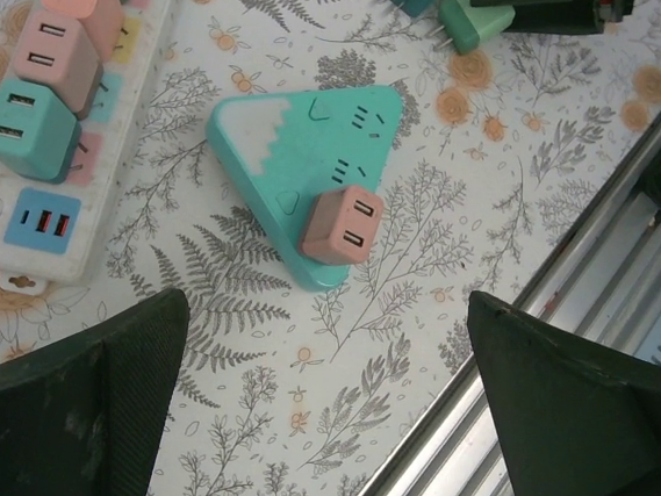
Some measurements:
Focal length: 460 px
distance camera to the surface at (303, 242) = 269 mm
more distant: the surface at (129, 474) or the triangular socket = the triangular socket
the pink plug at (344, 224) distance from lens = 242 mm
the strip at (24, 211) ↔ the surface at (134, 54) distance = 119 mm
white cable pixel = not found
